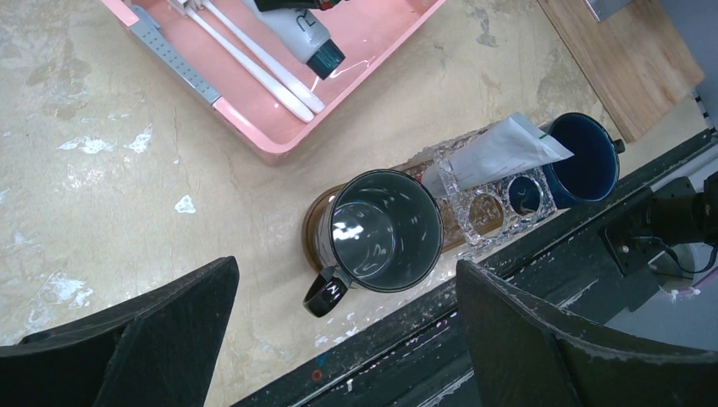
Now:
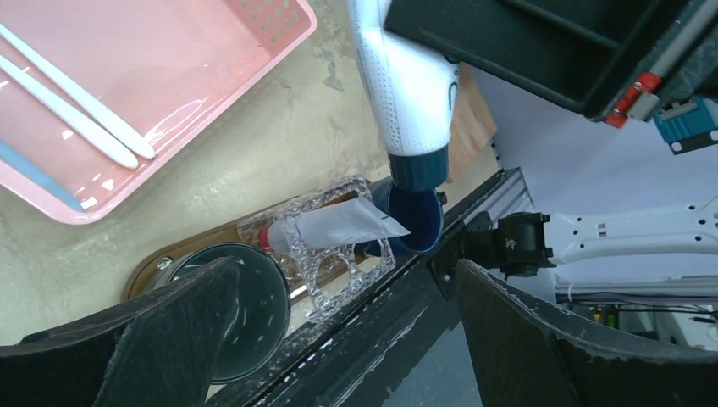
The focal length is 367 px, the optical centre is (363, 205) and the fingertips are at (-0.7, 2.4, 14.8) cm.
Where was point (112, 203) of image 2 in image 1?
[296, 139]
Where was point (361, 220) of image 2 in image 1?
[516, 143]
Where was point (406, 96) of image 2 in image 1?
out of view
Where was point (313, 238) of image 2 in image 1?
[466, 172]
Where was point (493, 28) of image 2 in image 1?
out of view
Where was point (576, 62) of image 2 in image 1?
out of view
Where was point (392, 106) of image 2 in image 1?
out of view
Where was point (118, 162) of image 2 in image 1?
[299, 116]
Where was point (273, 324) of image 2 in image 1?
[426, 240]
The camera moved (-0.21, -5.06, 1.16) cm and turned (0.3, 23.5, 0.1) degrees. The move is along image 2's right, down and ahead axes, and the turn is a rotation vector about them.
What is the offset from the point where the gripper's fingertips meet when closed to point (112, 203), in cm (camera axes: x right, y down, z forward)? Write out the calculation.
Same point in image 1: (296, 139)
Lens distortion: small
Corrected for the turn = (296, 139) rotated by (-0.3, -23.5, -0.1) degrees = (117, 129)
Shift in y = 129 - 203 = -74 px
Pixels from centre = 129 - 205 = -76 px
Depth = (focal length * move down - pixels from centre * move ahead) / shift = (367 * (-5.06) - (-76) * 1.16) / (-74) = (-1857.02 - (-88.16)) / (-74) = -1768.86 / (-74) = 23.9 cm
Right of the camera: about -16.6 cm
Down from the camera: about -0.1 cm
Offset = (right, down, depth) - fingertips = (-16.6, -0.1, 23.9) - (-0.7, 2.4, 14.8) = (-15.9, -2.5, 9.1) cm
If I closed now, would that point be between the fingertips? no
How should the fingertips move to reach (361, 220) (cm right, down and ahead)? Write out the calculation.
Same point in image 1: (516, 143)
Lens distortion: small
Corrected for the turn = (516, 143) rotated by (-0.3, -23.5, -0.1) degrees = (357, 150)
Shift in y = 150 - 220 = -70 px
Pixels from centre = 150 - 205 = -55 px
Depth = (focal length * move down - pixels from centre * move ahead) / shift = (367 * (-5.06) - (-55) * 1.16) / (-70) = (-1857.02 - (-63.8)) / (-70) = -1793.22 / (-70) = 25.6 cm
Right of the camera = (x - centre x) * depth / focal length = (361 - 363) * 25.6 / 367 = -0.1 cm
Down from the camera = (y - centre y) * depth / focal length = (220 - 205) * 25.6 / 367 = 1.0 cm
Offset = (right, down, depth) - fingertips = (-0.1, 1.0, 25.6) - (-0.7, 2.4, 14.8) = (0.6, -1.4, 10.8) cm
If I closed now, would that point be between the fingertips? no
